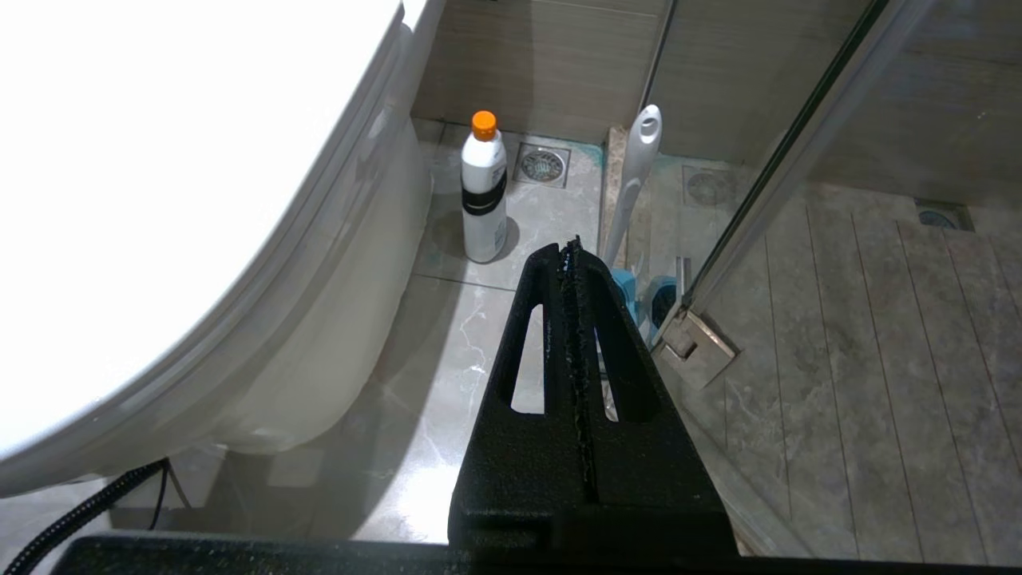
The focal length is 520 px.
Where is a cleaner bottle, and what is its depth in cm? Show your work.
Position in the image: (483, 188)
Endpoints: (461, 186), (506, 186)
Size in the image = 506 − 461 = 45 px
True size ≈ 6.2 cm
Depth = focal length × true size ÷ size in the image = 520 × 6.2 ÷ 45 = 71.6 cm
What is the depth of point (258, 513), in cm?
64.0
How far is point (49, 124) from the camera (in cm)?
38.4
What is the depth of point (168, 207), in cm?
34.3
